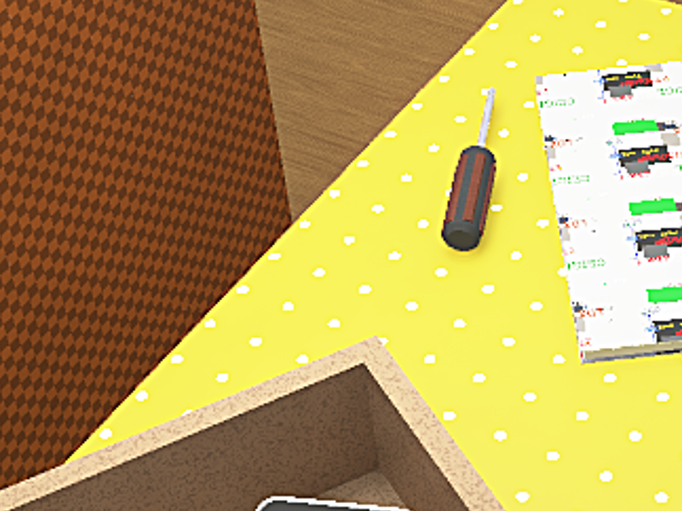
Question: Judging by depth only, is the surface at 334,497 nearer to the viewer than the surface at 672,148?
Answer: yes

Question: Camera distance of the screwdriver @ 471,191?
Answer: ~1.134 metres

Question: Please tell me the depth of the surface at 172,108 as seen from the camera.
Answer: ~1.476 metres

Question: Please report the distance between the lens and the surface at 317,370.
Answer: ~0.969 metres

